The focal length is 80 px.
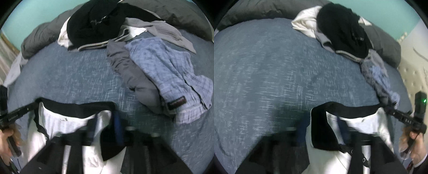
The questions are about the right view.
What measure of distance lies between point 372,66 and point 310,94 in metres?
0.396

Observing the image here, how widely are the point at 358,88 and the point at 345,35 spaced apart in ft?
0.726

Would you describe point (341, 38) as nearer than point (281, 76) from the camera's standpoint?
No

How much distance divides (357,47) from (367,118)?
29.3cm

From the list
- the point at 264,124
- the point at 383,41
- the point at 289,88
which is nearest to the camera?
the point at 264,124

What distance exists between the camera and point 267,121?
11.9 centimetres

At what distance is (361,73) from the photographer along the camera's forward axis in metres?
0.310

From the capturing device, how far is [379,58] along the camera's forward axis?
1.522ft

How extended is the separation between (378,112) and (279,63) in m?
0.332

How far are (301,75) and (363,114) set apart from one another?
0.621 ft

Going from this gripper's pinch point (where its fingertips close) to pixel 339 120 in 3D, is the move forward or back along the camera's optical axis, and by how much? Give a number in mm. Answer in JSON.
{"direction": "forward", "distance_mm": 24}

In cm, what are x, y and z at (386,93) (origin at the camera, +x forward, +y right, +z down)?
(27.8, 28.1, 1.4)

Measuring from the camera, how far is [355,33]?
0.947 feet

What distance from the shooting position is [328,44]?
0.288m

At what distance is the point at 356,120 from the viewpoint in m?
0.175

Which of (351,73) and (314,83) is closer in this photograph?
(314,83)

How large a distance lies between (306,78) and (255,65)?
146 millimetres

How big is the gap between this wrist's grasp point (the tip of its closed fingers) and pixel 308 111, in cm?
4.0

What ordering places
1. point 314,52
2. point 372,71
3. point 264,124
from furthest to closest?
point 372,71
point 314,52
point 264,124

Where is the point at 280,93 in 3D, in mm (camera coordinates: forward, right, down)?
(155, -84, 7)

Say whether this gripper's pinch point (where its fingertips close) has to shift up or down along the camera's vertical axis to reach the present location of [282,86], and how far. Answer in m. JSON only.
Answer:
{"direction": "up", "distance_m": 0.044}

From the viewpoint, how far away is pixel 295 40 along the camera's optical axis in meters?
0.257

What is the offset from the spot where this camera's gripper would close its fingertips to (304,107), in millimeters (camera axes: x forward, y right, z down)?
(30, -35, 0)

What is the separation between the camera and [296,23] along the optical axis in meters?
0.286

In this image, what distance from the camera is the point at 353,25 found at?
0.974 feet

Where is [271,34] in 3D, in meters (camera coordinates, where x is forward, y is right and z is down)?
(0.230, -0.203, -0.225)
